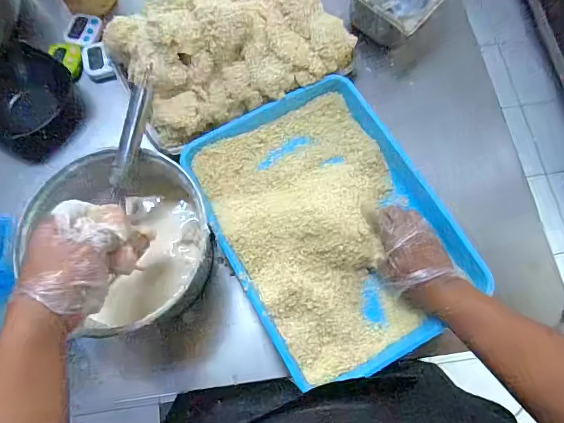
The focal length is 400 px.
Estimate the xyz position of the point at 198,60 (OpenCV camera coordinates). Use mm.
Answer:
(-125, -226, 594)

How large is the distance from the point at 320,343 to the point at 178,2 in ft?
1.869

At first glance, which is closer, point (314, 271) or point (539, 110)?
point (314, 271)

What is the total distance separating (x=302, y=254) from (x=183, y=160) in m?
0.227

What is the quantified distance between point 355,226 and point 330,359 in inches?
7.12

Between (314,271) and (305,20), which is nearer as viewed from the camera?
(314,271)

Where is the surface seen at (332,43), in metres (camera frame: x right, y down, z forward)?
(0.082, -0.271, 0.648)

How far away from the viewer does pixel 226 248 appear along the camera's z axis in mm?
556

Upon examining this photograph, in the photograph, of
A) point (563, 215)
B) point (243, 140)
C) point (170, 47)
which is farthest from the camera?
point (563, 215)

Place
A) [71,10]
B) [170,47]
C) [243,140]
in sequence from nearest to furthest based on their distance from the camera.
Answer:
[170,47] → [243,140] → [71,10]

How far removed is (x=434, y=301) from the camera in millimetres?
509

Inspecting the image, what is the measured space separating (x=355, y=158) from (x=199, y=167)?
245mm

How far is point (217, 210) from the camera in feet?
1.942

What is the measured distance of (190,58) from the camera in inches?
23.24

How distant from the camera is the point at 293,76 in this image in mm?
623

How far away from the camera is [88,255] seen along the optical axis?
14.29 inches

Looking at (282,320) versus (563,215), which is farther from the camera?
(563,215)

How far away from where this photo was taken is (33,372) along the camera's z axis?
31.9 centimetres

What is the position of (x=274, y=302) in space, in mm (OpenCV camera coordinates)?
(-10, 124, 541)

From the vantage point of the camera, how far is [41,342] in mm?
331

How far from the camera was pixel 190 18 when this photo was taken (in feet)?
1.900

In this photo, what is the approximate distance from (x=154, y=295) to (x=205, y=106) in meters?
0.294
